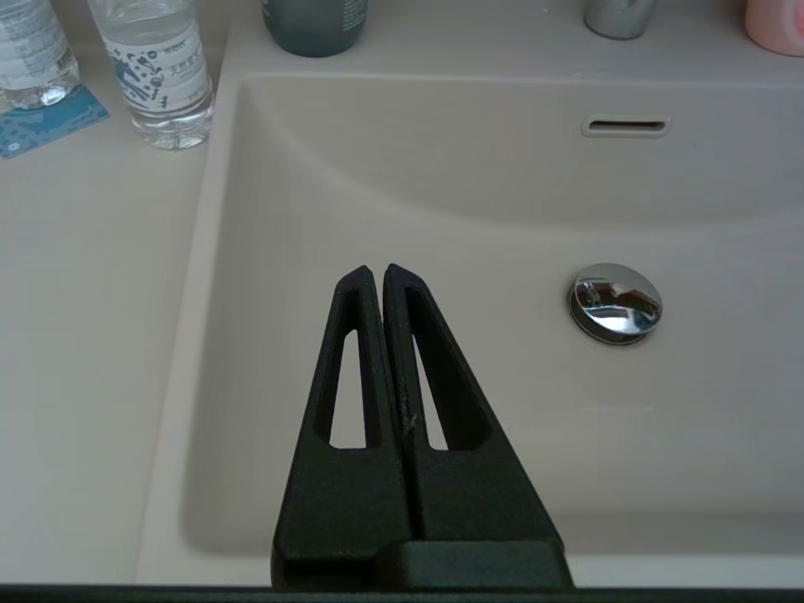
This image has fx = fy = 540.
Planning a pinch grasp on the chrome drain plug near 614,298: how wide is it?
(a) 6.6 cm
(b) 3.1 cm
(c) 1.4 cm
(d) 14.2 cm

a

